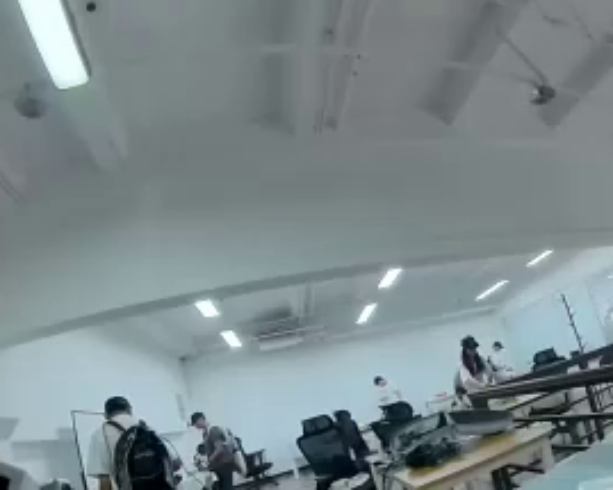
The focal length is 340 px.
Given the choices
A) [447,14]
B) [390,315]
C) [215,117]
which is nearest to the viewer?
[447,14]

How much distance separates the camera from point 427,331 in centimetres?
560.6

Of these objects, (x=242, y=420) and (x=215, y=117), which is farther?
(x=242, y=420)

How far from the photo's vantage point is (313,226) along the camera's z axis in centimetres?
265.6

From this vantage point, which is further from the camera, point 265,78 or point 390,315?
point 390,315

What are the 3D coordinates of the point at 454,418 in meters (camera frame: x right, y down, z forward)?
(0.843, 1.033, 1.739)

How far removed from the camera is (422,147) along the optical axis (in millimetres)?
3143

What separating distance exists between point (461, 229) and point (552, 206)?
1.283m

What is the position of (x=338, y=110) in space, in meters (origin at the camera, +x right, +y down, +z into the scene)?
(0.209, -1.069, 2.801)

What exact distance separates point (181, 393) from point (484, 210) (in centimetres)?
589.0

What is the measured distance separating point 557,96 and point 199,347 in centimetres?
665.6

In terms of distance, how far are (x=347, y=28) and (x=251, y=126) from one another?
1145 millimetres

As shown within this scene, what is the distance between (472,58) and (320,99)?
4.353 ft

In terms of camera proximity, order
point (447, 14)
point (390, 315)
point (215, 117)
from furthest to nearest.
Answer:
point (390, 315)
point (215, 117)
point (447, 14)

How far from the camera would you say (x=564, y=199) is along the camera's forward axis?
3098 mm

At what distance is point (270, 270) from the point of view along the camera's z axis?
246.7 cm

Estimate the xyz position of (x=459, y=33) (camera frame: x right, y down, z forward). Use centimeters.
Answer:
(107.5, -179.4, 252.3)

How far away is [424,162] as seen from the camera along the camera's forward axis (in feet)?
10.043

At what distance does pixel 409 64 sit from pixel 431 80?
30.9 centimetres

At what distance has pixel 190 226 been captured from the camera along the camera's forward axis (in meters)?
2.607

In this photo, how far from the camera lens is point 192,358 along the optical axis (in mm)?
6255

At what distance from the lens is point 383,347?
18.595 feet

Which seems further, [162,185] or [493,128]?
[493,128]
